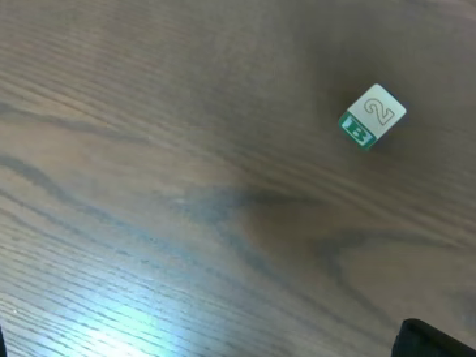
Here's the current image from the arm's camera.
**Question:** What does the cube at (377,111) measure across? (in mm)
**Answer:** 39

